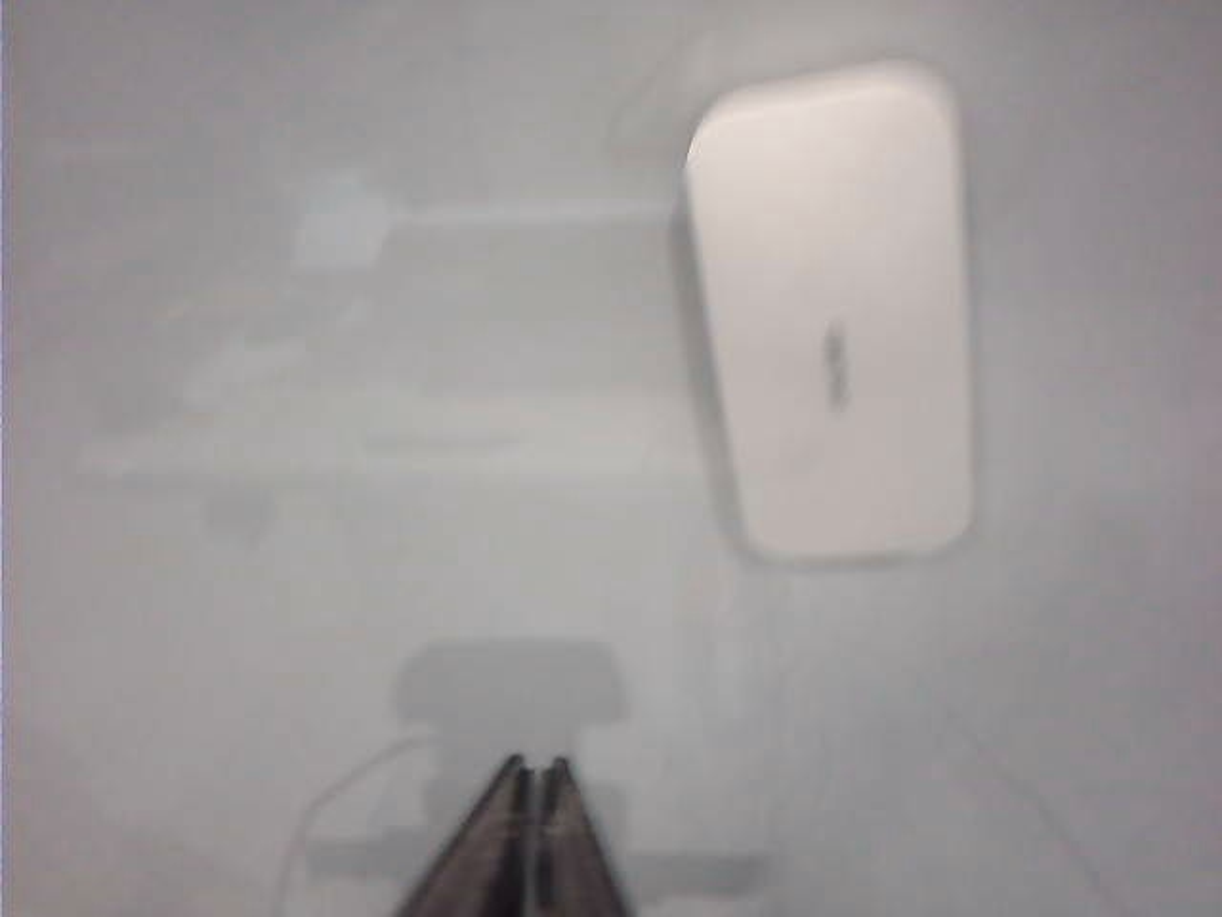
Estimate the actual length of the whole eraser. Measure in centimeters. 13.5 centimetres
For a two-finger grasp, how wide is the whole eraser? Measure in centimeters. 6.8 centimetres
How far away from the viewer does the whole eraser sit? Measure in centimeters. 22.9 centimetres
